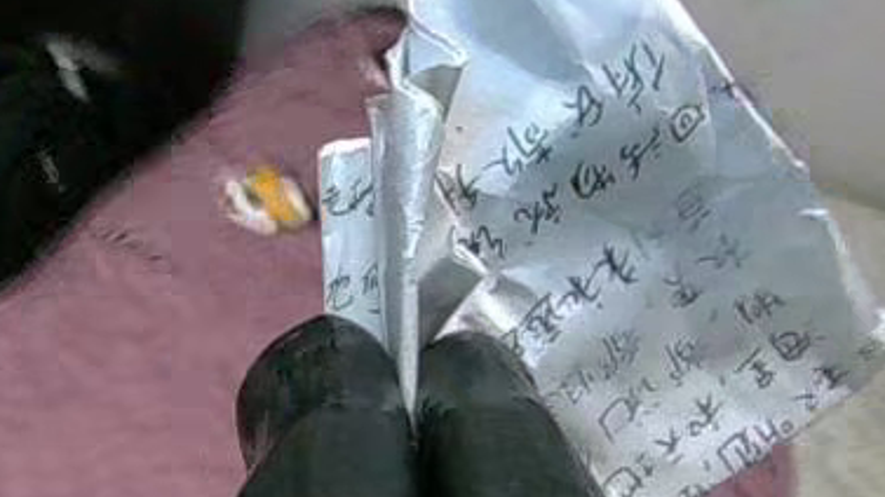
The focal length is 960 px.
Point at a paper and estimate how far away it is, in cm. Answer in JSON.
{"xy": [590, 202], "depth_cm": 11.6}
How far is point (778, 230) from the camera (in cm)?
11.7
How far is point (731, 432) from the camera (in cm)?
12.7
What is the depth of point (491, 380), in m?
0.088
